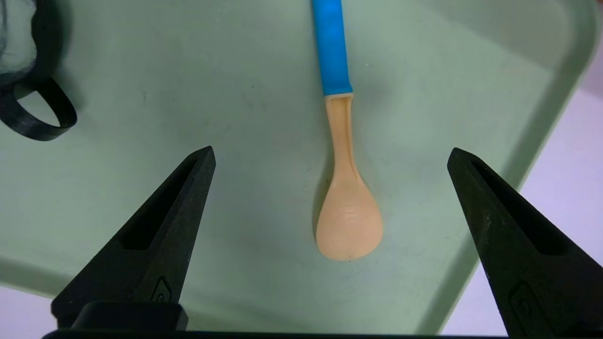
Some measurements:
measured depth of the spot at x=79, y=225	0.175 m
farther of the spot at x=577, y=296 and the spot at x=71, y=57	The spot at x=71, y=57
camera range to the beige spoon located at x=348, y=221	0.176 m
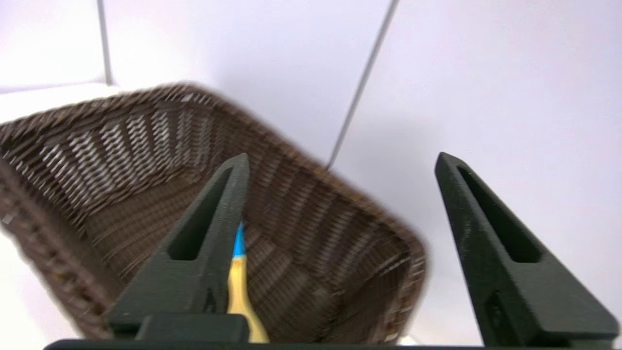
measured depth of the spot at x=200, y=73	0.353 m
farther of the spot at x=90, y=231 and the spot at x=466, y=159	The spot at x=90, y=231
camera range to the spot at x=312, y=170	0.283 m
